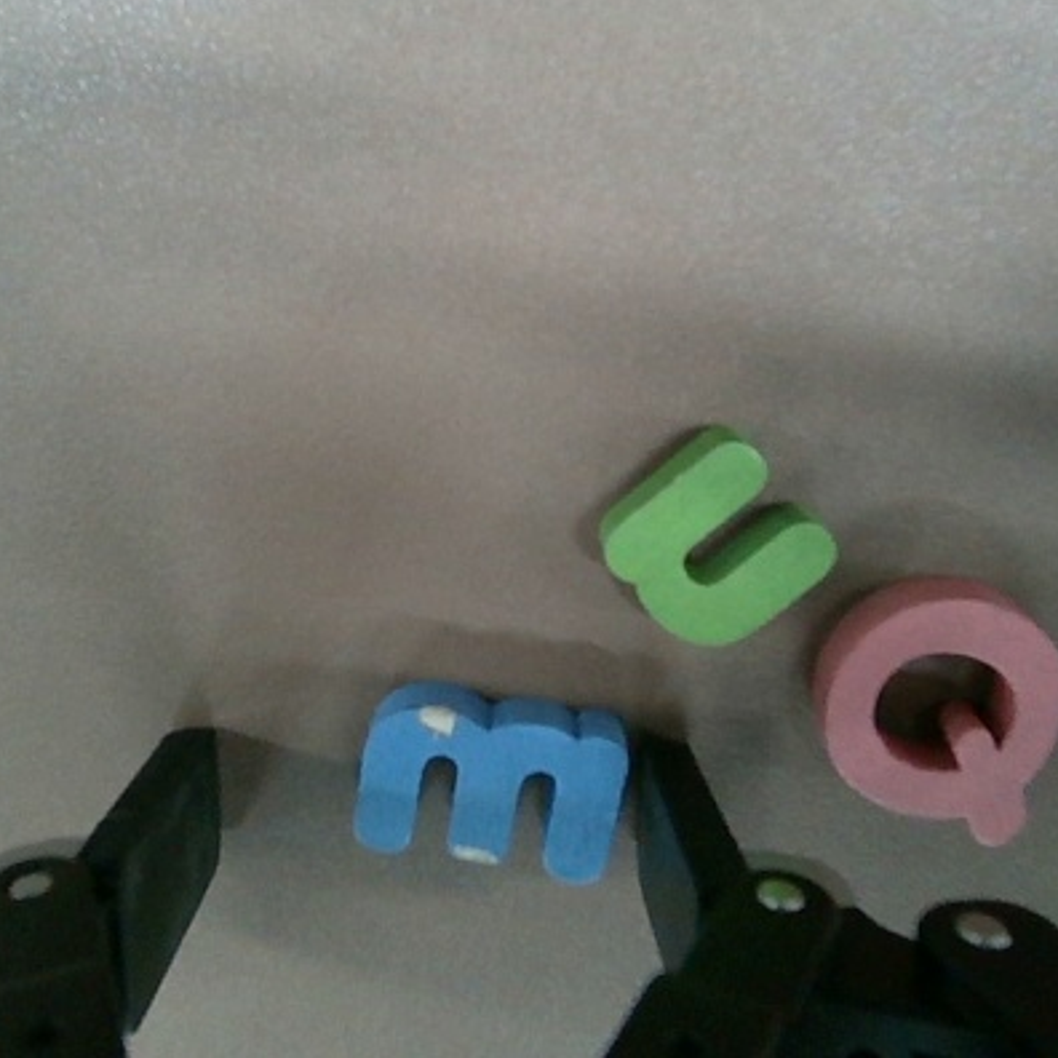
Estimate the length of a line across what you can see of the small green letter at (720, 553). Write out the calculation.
Actual span ≈ 2.5 cm
Opposite edges: (650, 473), (775, 616)
Apparent span = sqrt((775 - 650)^2 + (616 - 473)^2) = 190 px
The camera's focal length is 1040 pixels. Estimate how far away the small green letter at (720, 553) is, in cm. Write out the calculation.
Depth = focal length * actual span / apparent span = 1040 * 2.5 / 190 = 13.7 cm
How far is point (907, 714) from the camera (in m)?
0.145
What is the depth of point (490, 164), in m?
0.130
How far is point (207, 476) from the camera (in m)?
0.142
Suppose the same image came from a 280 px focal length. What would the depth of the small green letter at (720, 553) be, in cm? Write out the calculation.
Depth = focal length * actual span / apparent span = 280 * 2.5 / 190 = 3.7 cm
